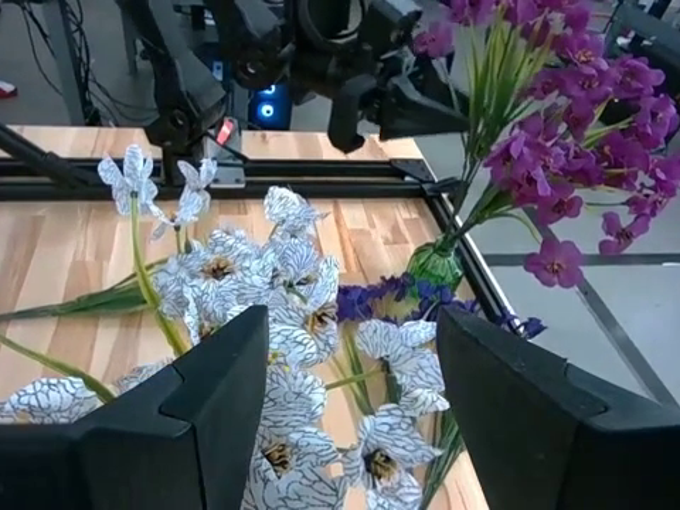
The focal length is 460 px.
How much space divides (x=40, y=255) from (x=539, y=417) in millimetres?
603

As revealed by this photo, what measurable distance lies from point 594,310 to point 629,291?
24.2cm

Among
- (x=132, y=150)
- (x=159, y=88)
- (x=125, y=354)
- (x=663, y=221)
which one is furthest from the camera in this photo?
(x=663, y=221)

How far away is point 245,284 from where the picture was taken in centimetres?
15.6

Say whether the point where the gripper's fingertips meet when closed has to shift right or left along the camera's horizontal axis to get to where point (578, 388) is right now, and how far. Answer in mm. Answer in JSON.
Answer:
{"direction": "right", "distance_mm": 29}

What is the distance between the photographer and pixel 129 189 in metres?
0.21

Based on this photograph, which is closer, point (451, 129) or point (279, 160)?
point (451, 129)

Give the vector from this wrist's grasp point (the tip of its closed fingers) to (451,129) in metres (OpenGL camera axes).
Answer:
(0.095, 0.132, -0.313)

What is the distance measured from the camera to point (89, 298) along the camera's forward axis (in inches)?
19.11

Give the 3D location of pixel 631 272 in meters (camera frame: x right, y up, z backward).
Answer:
(1.248, -0.076, -2.012)

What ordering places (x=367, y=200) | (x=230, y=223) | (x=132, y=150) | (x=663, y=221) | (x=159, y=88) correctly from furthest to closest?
(x=663, y=221) → (x=367, y=200) → (x=230, y=223) → (x=159, y=88) → (x=132, y=150)

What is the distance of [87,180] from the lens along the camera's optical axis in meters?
0.60

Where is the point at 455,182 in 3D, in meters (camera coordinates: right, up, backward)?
(0.179, 0.114, -0.724)

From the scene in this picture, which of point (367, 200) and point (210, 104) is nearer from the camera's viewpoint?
point (210, 104)

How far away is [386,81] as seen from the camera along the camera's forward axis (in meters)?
0.41

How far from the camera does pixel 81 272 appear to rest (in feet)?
1.72

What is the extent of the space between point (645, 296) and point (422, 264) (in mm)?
1790

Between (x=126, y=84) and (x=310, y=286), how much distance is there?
8.350 feet

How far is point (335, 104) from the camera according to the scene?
396 millimetres

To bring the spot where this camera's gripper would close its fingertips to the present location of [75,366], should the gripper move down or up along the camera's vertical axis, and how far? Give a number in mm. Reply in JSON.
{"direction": "down", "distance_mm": 93}

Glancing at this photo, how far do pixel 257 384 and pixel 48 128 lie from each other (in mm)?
797

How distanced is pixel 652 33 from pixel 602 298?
2129 millimetres

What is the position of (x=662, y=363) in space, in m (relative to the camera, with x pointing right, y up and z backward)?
(1.155, -0.389, -1.685)

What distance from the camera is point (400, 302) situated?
0.55 metres

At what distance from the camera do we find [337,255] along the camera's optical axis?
607 mm

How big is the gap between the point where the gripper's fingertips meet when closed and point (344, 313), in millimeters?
413

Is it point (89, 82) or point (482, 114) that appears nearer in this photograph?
point (482, 114)
